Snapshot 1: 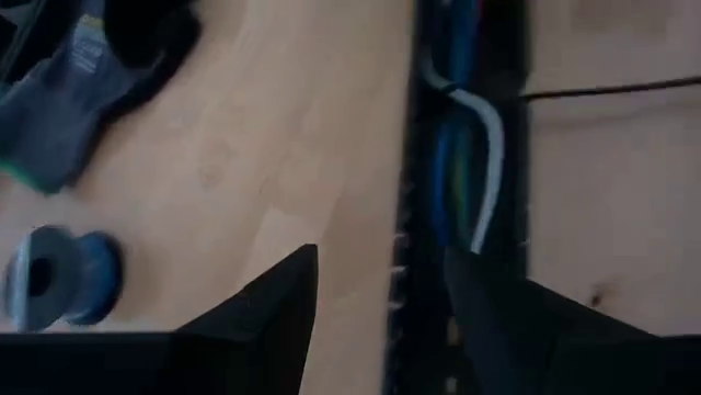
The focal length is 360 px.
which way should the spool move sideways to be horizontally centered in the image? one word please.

right

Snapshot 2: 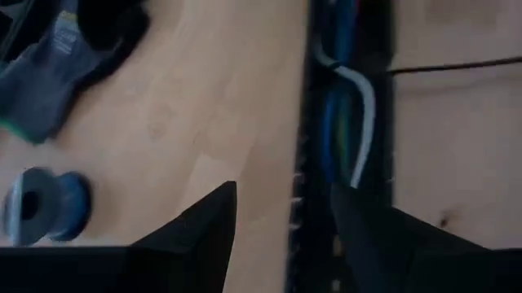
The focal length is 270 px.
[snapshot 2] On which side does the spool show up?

left

